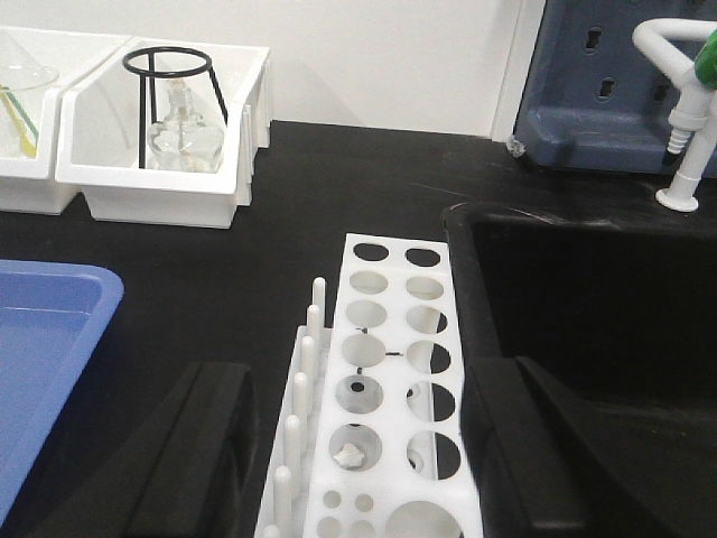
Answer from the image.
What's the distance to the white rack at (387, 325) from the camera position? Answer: 304 mm
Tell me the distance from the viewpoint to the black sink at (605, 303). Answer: 644 mm
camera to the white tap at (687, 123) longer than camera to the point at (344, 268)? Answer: yes
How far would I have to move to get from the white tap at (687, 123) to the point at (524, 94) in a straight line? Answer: 307 mm
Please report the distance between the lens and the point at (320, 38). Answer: 693 mm
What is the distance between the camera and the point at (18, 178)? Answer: 493 mm
